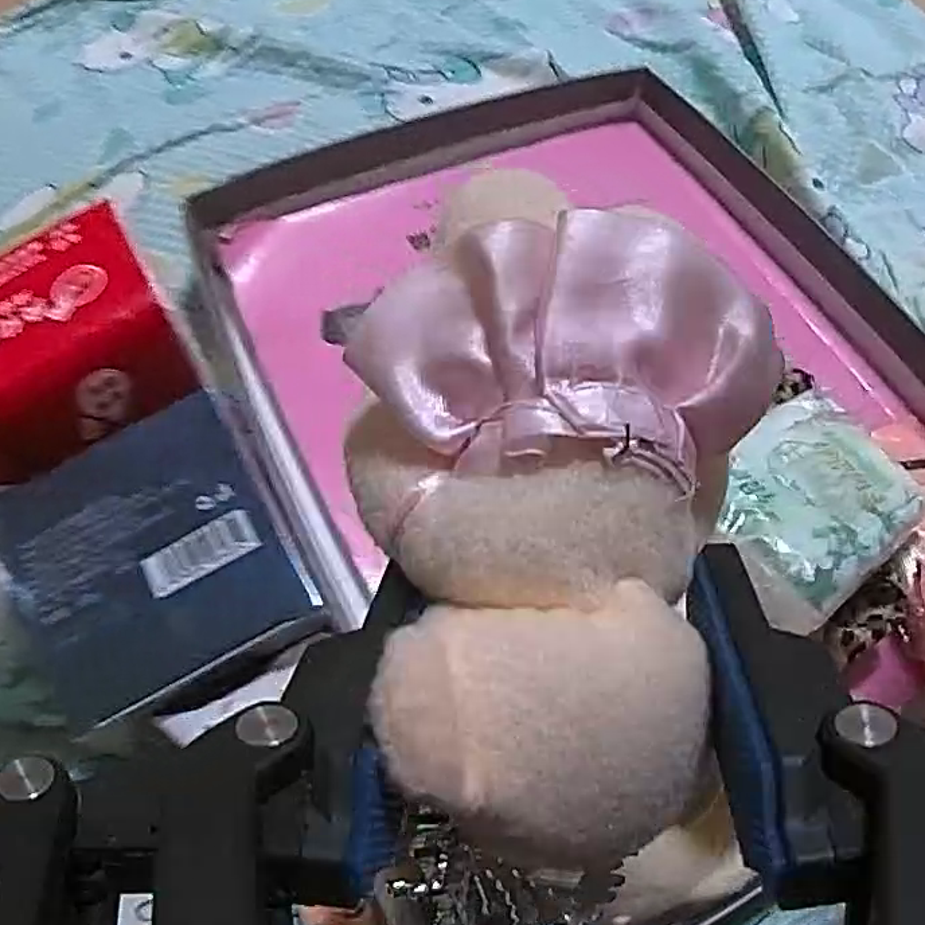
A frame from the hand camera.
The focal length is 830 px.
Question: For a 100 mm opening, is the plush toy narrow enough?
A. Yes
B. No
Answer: A.

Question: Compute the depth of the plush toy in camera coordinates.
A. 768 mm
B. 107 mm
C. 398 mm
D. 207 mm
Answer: B.

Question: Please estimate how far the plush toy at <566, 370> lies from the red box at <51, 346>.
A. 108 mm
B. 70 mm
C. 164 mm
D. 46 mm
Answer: C.

